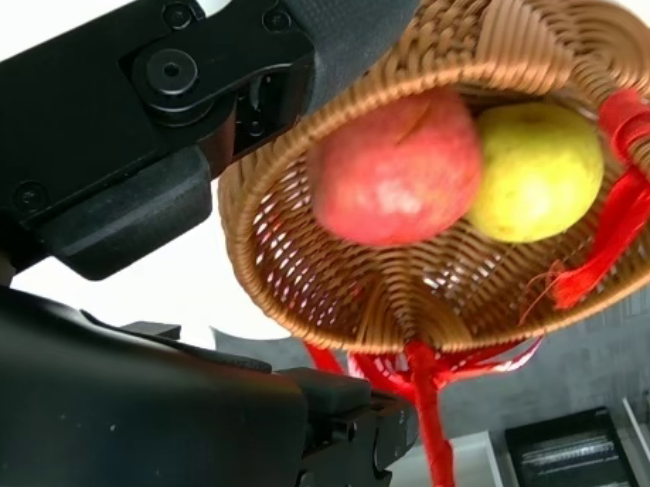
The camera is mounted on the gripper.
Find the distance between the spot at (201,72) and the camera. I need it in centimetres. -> around 8 centimetres
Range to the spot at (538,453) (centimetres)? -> around 193 centimetres
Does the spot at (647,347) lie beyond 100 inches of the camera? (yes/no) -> no
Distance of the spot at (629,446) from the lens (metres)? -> around 1.81 metres
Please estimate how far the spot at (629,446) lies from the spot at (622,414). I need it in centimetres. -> around 11 centimetres
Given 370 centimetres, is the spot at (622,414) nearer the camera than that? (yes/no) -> yes
